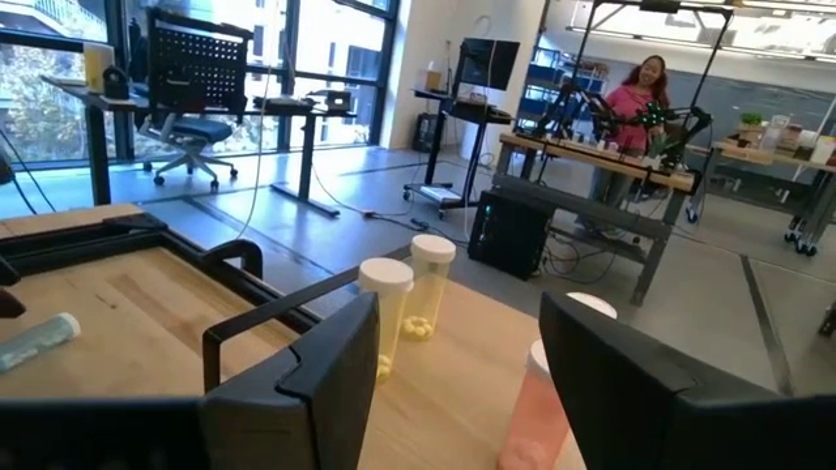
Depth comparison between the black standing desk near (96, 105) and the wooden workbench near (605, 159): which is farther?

wooden workbench

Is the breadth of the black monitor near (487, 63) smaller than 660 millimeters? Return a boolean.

true

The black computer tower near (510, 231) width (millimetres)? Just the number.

465

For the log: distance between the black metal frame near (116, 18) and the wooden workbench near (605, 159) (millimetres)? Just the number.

3476

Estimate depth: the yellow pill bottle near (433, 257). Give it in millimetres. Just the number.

246

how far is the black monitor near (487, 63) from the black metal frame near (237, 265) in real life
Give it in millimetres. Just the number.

2973

